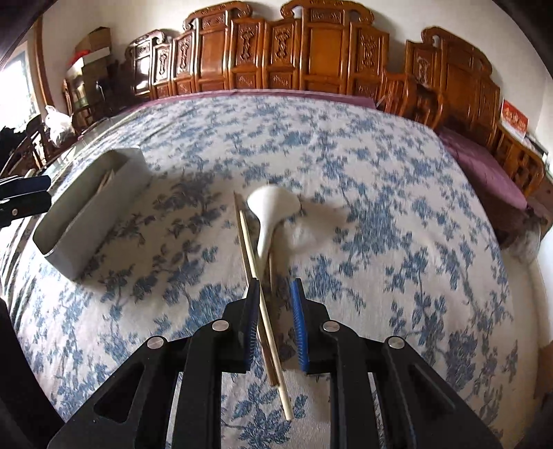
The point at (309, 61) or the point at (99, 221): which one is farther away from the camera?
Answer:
The point at (309, 61)
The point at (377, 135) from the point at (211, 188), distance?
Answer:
34.2cm
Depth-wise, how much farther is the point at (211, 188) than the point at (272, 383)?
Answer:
14.2cm
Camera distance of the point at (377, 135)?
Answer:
36.8cm
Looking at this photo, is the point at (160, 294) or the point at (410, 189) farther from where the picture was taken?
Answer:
The point at (410, 189)
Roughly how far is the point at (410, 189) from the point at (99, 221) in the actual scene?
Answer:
42.0cm
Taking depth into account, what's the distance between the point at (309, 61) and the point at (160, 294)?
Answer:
127.4cm
